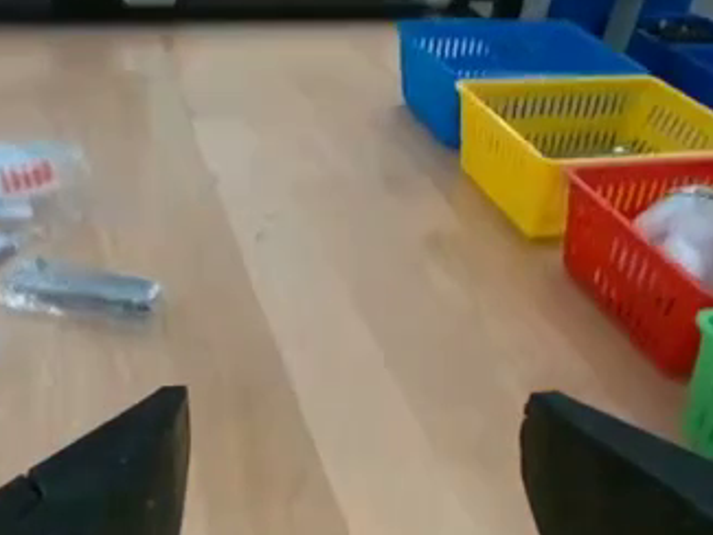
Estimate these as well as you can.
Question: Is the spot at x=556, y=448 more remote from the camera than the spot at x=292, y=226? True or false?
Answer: false

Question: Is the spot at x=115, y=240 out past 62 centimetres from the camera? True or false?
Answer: false

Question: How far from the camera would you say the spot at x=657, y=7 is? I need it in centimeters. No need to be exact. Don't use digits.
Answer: three hundred thirty-one centimetres

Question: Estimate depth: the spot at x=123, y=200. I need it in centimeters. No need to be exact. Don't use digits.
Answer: forty centimetres

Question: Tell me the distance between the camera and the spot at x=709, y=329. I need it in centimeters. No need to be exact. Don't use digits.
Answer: twenty-eight centimetres

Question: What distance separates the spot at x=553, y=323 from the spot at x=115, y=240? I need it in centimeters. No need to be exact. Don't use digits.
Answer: twenty-three centimetres

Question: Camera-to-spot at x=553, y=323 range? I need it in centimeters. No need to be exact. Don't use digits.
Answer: thirty-six centimetres

